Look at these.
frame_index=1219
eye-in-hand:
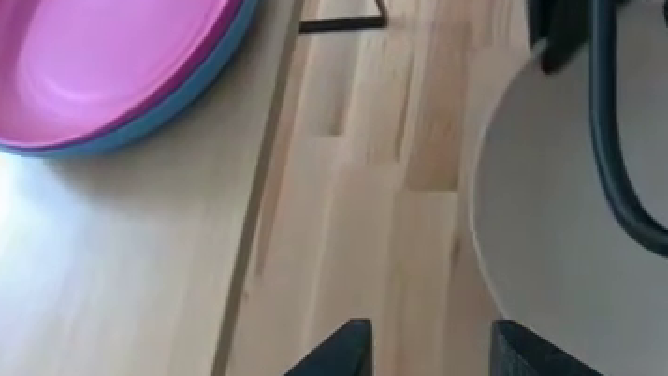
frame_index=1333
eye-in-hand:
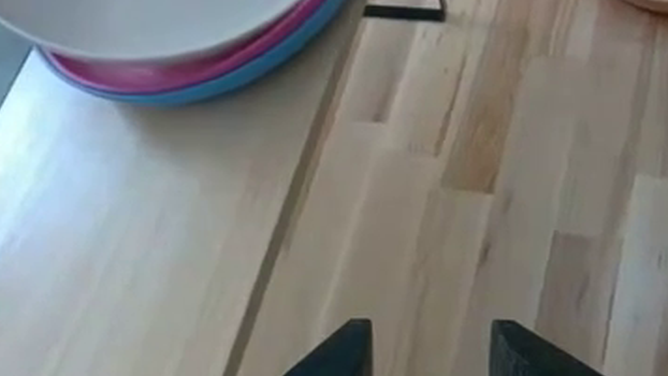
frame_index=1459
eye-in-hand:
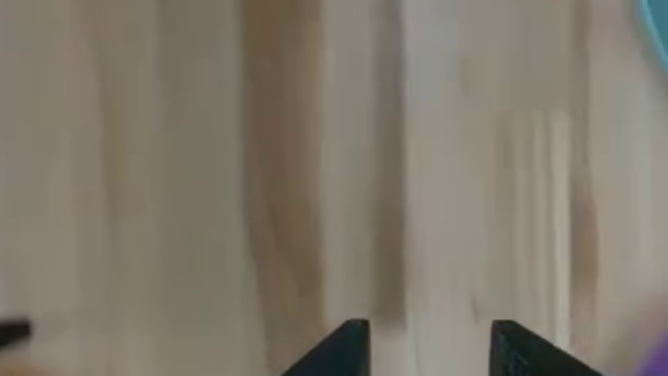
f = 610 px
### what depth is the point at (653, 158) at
Approximately 31.8 centimetres.

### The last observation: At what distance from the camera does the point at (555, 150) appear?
Approximately 32.1 centimetres.

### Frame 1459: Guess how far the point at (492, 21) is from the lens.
Approximately 32.8 centimetres.

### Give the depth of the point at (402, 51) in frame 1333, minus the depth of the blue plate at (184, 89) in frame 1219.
19.4 centimetres.

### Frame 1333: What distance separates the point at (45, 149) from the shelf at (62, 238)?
Approximately 6.0 centimetres.

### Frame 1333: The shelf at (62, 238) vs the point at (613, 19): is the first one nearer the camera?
Yes.

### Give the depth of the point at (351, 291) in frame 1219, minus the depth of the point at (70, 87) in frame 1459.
7.5 centimetres.

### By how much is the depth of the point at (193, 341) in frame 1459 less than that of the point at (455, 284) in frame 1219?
6.5 centimetres.

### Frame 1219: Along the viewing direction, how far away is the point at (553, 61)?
Approximately 29.6 centimetres.

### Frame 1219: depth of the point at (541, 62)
Approximately 30.0 centimetres.

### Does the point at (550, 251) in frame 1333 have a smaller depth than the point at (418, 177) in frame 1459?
No.

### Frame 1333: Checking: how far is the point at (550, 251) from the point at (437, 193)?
Approximately 8.9 centimetres.

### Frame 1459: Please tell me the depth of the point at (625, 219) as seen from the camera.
Approximately 31.6 centimetres.

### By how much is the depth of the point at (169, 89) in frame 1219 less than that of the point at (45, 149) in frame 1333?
5.7 centimetres.

